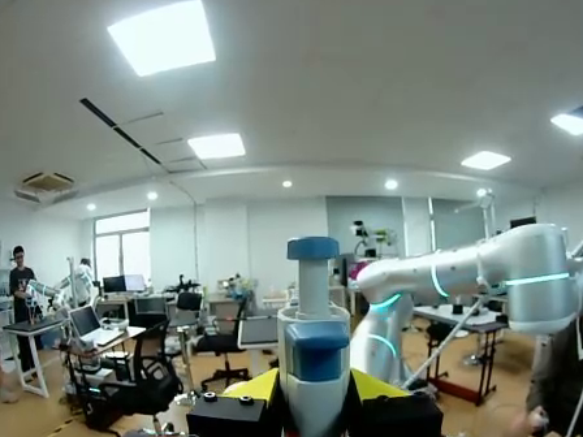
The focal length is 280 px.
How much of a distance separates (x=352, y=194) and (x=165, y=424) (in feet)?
15.500

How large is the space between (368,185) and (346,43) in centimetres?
334.8

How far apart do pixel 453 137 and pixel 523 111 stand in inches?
40.65

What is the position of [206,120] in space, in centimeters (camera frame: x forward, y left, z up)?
(255.0, 84.5, 100.1)

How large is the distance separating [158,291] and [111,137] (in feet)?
10.494

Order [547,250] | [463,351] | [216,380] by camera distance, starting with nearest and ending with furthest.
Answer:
[547,250] → [216,380] → [463,351]

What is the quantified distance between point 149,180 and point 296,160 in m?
2.198

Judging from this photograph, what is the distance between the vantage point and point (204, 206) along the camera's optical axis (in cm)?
485.8

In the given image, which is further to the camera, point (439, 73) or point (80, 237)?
point (80, 237)

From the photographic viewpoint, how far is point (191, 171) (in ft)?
12.548

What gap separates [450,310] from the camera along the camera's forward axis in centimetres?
217.2

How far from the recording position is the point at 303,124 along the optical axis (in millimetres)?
2843

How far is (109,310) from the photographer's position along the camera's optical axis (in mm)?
4229

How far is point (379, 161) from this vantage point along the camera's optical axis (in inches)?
156.08

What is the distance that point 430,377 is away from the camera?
203.1cm

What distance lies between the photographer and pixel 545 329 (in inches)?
10.25

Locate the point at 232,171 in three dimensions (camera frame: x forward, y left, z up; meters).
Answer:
(3.867, 0.842, 0.694)

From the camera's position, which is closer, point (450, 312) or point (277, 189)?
point (450, 312)

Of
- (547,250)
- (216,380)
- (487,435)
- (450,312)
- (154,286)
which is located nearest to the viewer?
(547,250)

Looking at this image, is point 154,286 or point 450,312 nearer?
point 450,312

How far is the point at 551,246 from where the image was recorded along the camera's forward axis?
28.6cm

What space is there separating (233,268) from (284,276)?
0.871 metres

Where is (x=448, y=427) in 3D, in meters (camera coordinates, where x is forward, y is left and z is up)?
(1.315, -1.124, -1.454)
